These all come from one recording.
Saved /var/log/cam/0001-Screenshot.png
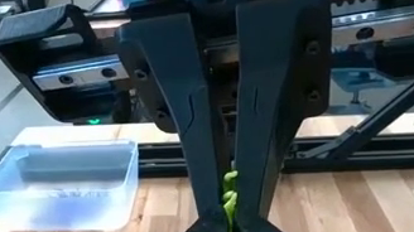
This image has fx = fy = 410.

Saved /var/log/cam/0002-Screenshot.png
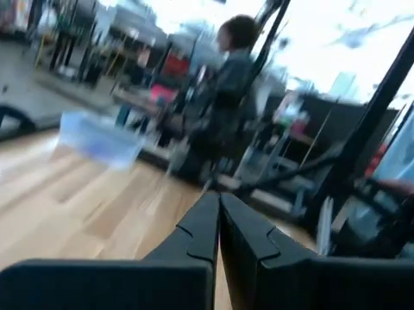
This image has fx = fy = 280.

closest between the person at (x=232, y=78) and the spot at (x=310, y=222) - the person at (x=232, y=78)
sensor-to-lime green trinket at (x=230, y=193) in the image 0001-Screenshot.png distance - 0.12 metres
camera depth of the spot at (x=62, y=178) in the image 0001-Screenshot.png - 0.60 metres
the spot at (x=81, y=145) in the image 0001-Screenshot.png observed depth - 0.59 metres
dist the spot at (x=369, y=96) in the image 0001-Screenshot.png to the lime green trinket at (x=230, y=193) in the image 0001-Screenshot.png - 2.47 metres
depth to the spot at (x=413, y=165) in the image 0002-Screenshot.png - 2.45 metres
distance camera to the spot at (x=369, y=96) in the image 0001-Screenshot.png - 2.40 metres
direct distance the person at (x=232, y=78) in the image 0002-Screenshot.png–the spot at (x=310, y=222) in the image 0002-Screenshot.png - 0.45 metres
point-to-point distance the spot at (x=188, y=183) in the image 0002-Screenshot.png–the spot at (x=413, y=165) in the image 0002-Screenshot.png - 2.50 metres
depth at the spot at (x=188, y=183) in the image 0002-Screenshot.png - 0.75 metres
